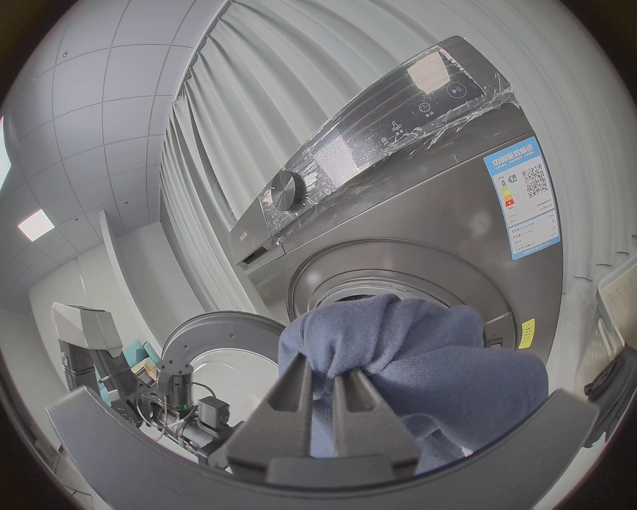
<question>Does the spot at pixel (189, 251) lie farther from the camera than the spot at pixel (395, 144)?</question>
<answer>Yep.</answer>
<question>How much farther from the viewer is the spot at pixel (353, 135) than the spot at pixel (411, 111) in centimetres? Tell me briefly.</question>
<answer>Approximately 4.5 cm.</answer>
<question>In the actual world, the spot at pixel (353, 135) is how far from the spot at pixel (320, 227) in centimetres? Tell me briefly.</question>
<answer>It comes to 13.1 cm.</answer>
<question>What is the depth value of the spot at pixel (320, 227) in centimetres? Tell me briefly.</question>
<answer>Roughly 25.1 cm from the viewpoint.</answer>
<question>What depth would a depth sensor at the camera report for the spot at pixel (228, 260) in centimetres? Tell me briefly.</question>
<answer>Roughly 128.3 cm.</answer>
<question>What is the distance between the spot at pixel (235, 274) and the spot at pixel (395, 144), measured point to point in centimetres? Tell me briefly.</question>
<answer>My estimate is 139.9 cm.</answer>
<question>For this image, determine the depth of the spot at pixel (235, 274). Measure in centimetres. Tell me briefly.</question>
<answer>129.6 cm.</answer>
